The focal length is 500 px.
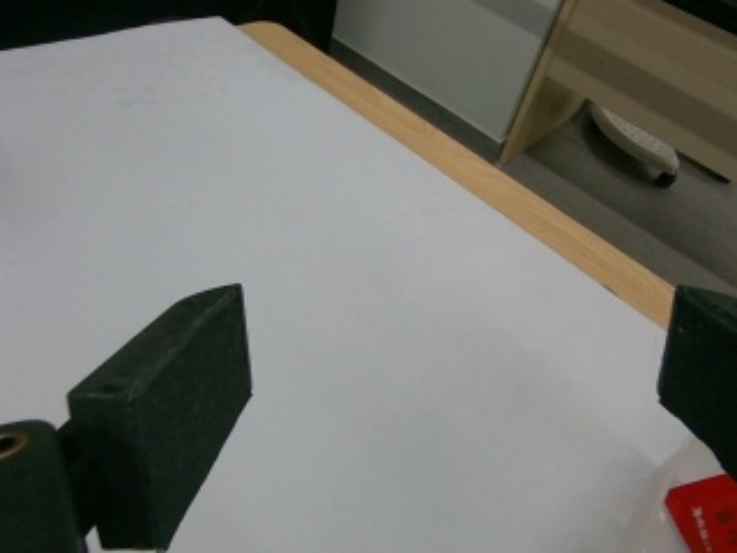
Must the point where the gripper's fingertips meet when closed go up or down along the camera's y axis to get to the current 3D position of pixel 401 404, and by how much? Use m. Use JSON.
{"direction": "down", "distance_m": 0.073}

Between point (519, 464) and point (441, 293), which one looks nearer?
point (519, 464)

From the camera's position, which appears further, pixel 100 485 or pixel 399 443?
pixel 399 443

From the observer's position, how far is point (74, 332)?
310 mm

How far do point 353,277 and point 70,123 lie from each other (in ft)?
0.907

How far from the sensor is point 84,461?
6.6 cm

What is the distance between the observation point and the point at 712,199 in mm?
1702

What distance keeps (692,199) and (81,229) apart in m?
1.889

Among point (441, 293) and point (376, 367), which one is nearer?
point (376, 367)

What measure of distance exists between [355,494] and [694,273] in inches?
59.29

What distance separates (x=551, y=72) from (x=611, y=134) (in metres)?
0.498

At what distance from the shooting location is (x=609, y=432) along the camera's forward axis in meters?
0.320

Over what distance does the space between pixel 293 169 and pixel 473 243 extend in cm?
16.9

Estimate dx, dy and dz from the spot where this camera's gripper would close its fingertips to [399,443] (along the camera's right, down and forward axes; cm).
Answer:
(0.0, 9.2, 18.3)

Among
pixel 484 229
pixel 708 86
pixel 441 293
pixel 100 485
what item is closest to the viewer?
pixel 100 485

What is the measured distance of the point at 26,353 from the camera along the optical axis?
0.974 feet

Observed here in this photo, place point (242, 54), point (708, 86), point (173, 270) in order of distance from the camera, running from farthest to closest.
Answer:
point (708, 86)
point (242, 54)
point (173, 270)

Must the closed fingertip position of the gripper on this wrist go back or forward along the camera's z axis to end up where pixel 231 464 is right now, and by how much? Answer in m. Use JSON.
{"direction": "forward", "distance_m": 0.160}

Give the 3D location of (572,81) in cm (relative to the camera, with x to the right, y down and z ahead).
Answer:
(56.9, -54.3, 134.6)

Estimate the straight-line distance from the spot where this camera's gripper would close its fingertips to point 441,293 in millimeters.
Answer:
268

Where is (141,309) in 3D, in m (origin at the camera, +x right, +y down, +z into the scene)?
(-0.142, 0.021, 0.327)

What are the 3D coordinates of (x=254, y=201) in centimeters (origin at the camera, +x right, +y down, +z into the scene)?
(-9.0, -6.0, 41.1)

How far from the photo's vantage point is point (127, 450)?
6.6 centimetres

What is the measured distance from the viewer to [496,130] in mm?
1553

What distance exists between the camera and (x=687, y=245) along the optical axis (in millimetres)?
1492

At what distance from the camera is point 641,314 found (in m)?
0.397

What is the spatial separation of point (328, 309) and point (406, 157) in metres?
0.206
